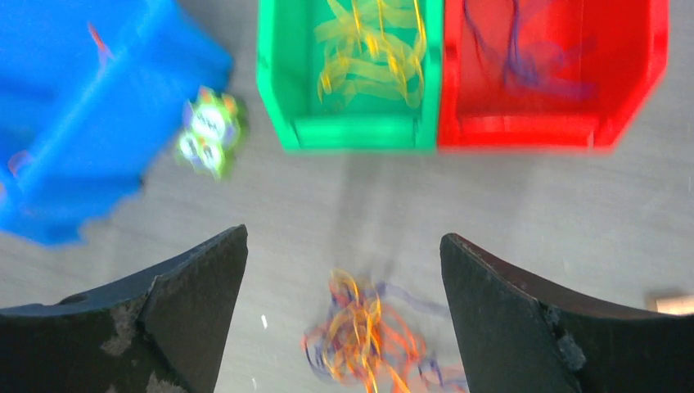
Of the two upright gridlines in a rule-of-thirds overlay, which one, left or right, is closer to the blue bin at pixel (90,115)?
left
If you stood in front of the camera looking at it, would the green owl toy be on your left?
no
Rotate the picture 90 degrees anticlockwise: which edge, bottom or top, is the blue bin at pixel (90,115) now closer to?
bottom
